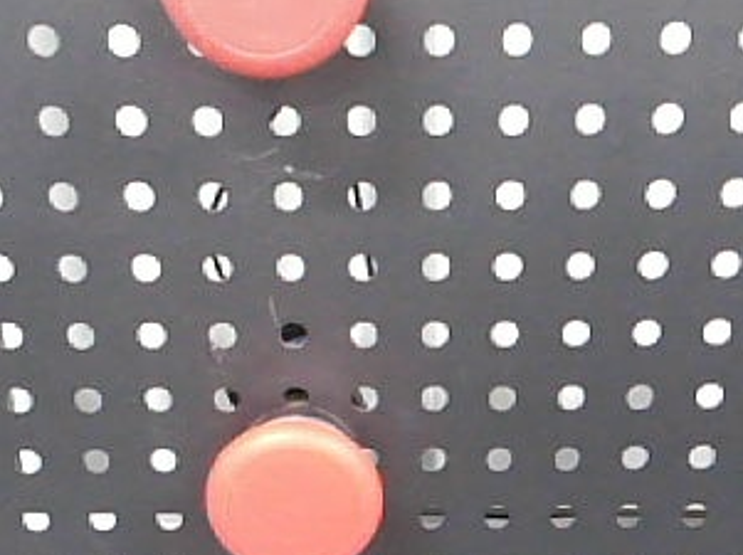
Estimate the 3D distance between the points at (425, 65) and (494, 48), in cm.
1.4
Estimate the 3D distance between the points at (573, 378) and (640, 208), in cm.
4.1
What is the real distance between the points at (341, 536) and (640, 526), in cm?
7.5
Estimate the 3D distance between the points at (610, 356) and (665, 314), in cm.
1.5
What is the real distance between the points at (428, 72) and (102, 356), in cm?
9.5
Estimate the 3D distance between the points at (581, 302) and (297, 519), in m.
0.079
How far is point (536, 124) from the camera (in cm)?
25.2
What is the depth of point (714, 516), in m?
0.293
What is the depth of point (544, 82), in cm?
24.8
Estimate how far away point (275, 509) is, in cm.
26.5
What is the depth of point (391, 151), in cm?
25.4
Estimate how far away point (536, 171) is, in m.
0.255
